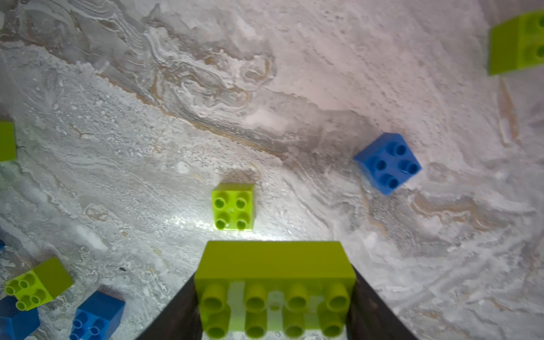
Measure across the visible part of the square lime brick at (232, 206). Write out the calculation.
Physical size ≈ 3.1 cm
Edges: (212, 206), (253, 206)
Apparent size = 253 − 212 = 41 px
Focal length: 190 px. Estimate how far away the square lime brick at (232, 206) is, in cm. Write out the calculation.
Depth = focal length × physical size / apparent size = 190 × 3.1 / 41 = 14.4 cm
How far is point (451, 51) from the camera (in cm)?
14.3
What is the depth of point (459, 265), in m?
0.175
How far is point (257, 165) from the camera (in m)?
0.164
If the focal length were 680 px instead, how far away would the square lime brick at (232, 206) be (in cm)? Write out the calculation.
Depth = focal length × physical size / apparent size = 680 × 3.1 / 41 = 51.4 cm
